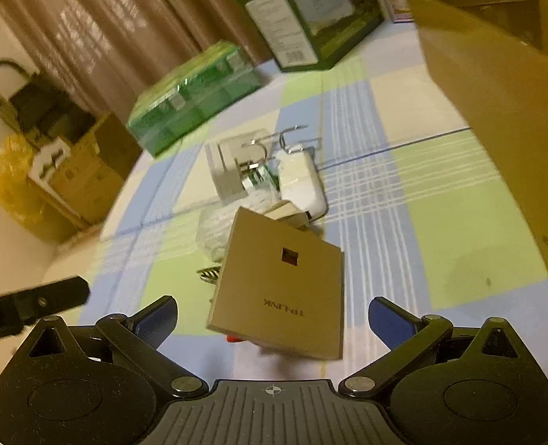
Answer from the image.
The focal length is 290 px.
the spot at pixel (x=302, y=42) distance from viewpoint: 441 mm
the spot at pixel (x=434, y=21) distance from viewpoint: 202 mm
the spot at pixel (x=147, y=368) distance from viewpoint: 61 mm
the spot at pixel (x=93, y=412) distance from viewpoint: 41 mm
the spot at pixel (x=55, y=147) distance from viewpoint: 1237 mm
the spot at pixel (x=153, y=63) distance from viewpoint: 1380 mm
